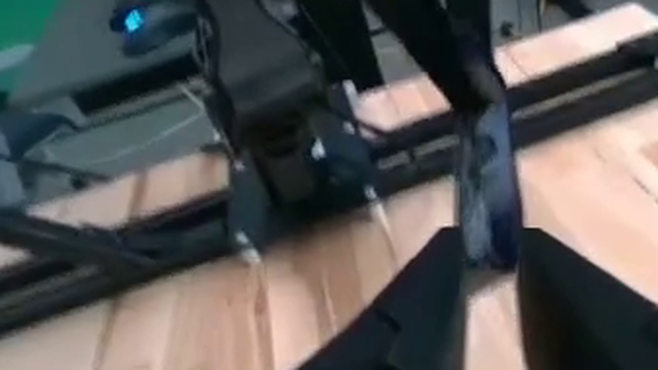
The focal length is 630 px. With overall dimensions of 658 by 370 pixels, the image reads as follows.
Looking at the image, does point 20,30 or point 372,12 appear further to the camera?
point 20,30

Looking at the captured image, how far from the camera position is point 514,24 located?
2.726 metres

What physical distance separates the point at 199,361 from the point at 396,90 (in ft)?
1.203

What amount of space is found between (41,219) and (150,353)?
0.131 meters

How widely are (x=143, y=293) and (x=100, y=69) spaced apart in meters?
0.363

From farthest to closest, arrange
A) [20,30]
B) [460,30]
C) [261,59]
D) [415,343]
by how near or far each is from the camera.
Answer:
1. [20,30]
2. [261,59]
3. [460,30]
4. [415,343]

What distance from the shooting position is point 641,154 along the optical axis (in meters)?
0.476

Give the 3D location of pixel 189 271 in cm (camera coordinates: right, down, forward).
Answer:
(-10.9, 6.9, 54.0)

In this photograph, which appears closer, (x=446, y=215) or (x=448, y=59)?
(x=448, y=59)

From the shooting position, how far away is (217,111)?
46.9 centimetres

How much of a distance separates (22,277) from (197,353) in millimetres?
200

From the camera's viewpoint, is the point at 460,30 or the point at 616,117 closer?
the point at 460,30

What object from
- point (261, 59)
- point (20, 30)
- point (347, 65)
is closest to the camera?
point (261, 59)

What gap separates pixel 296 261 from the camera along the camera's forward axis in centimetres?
50.7

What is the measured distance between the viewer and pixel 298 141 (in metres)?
0.503

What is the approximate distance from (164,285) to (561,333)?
492 mm

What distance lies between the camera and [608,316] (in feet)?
0.223

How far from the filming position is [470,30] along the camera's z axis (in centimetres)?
16.3

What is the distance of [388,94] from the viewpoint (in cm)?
69.7

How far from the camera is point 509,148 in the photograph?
15.1cm

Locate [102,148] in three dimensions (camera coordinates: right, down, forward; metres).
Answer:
(-0.821, -0.140, 2.491)

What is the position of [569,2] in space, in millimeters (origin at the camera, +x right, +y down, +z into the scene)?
(1096, -832, 2699)
